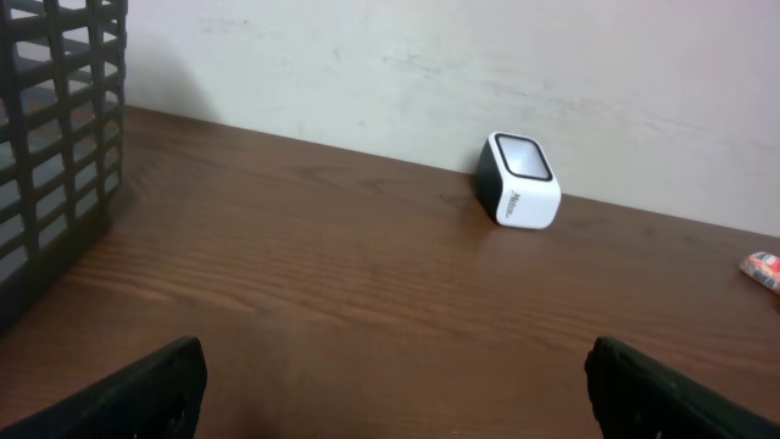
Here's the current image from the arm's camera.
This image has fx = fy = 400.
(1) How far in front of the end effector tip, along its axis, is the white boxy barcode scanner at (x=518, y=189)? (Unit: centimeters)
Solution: 38.0
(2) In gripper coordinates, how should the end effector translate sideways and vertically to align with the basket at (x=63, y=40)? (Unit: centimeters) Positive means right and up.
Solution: [-19.0, 6.6]
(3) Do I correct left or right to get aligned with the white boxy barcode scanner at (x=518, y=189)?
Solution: right
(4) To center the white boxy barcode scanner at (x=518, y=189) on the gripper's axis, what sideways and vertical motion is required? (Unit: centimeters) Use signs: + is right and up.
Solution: [15.4, -10.6]
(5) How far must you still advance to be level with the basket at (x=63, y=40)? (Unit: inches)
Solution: 7.0
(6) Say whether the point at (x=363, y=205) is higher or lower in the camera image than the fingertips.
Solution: higher
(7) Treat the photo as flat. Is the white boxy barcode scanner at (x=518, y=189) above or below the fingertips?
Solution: above
